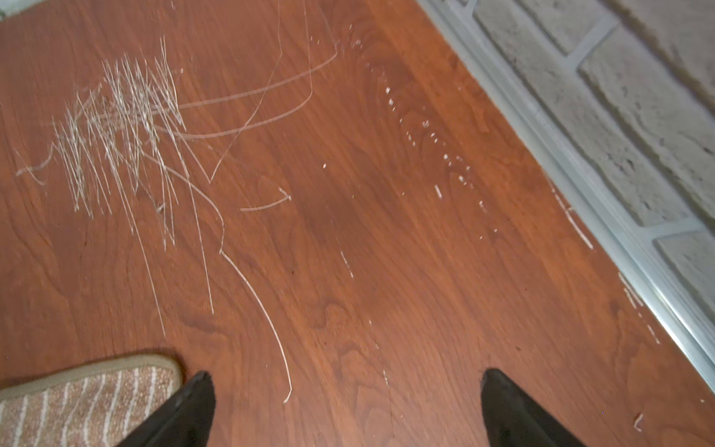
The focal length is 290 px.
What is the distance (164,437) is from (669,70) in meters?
0.31

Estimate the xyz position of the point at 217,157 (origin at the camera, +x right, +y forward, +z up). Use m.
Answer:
(-0.123, 0.249, 0.054)

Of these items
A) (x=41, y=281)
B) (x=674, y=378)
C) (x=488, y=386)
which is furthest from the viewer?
(x=41, y=281)

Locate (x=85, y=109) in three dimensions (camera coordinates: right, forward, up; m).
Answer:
(-0.255, 0.265, 0.099)

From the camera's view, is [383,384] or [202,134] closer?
[383,384]

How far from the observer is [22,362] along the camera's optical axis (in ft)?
0.70

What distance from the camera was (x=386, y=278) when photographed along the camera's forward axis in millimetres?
220

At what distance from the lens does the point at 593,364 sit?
20.3 cm

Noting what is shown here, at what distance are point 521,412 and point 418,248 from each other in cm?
15.3

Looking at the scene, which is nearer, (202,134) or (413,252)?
(413,252)

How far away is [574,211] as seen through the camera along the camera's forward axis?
0.23m

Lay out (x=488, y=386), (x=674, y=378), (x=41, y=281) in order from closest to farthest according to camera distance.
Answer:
(x=488, y=386)
(x=674, y=378)
(x=41, y=281)

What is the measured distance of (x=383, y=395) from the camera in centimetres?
20.1

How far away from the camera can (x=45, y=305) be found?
222mm

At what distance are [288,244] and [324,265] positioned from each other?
3.3cm

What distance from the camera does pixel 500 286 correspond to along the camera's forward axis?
0.713ft

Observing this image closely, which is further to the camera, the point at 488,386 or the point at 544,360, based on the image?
the point at 544,360

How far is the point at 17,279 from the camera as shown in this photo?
22.8cm

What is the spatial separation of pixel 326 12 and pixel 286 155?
0.483 feet

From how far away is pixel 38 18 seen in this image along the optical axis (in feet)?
0.96

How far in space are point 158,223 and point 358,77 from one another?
210mm

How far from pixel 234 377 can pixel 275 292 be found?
0.06 meters

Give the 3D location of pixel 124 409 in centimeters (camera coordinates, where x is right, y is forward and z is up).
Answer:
(-16.7, 20.2, -12.5)
